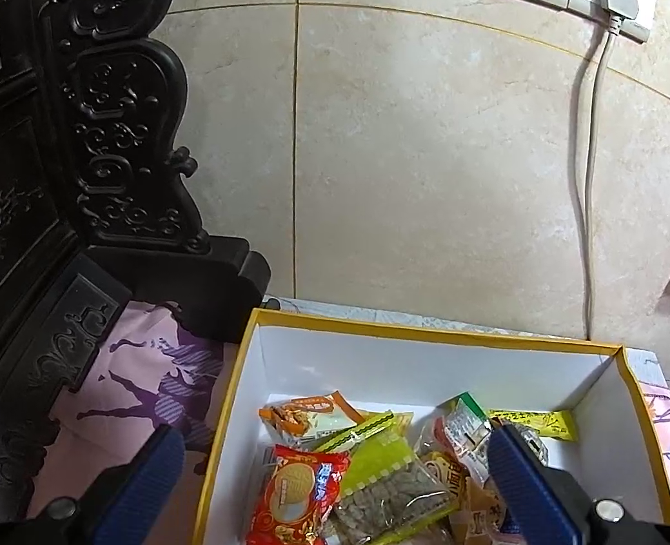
How far apart, point to point, are the surface at (x=212, y=209) and the surface at (x=291, y=104) in centimeters? -> Approximately 14.8 centimetres.
Is a green seed packet visible? -> yes
